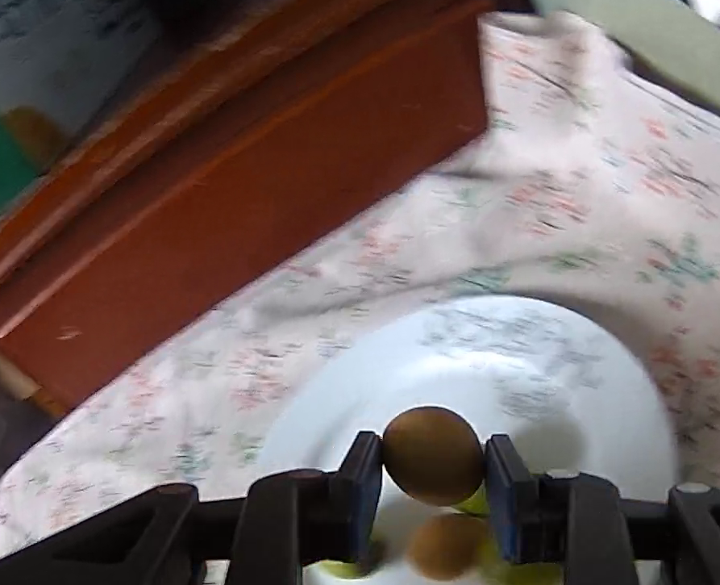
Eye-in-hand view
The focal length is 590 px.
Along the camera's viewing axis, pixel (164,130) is 322 millimeters out.
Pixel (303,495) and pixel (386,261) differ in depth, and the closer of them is pixel (303,495).
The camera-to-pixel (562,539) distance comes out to 91 millimeters.
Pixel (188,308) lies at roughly 423 millimeters from the camera.
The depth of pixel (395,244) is 383 millimeters.
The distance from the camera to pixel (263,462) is 301 millimeters.
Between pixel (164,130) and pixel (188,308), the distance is 144 millimeters.
